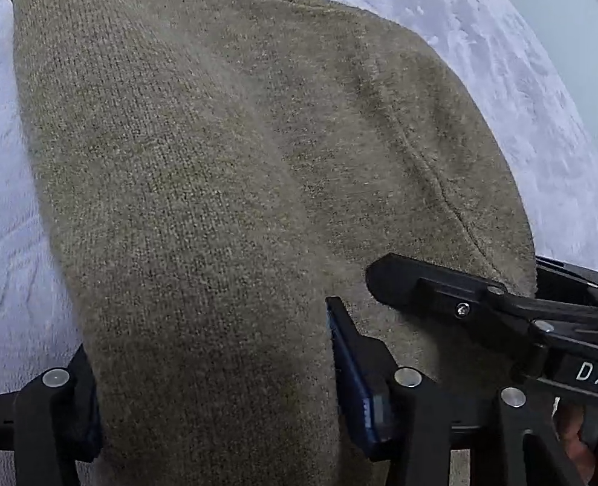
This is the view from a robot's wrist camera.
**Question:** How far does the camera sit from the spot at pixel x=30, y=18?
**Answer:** about 8.8 centimeters

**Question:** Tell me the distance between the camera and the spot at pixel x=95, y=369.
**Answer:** about 6.8 centimeters

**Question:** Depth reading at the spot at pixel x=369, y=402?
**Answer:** about 7.6 centimeters

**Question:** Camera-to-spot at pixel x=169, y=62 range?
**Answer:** about 9.4 centimeters

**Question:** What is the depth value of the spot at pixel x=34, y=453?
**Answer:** about 4.5 centimeters

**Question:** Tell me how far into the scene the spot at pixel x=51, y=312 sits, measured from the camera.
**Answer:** about 10.4 centimeters

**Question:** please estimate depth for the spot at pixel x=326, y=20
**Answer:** about 16.7 centimeters

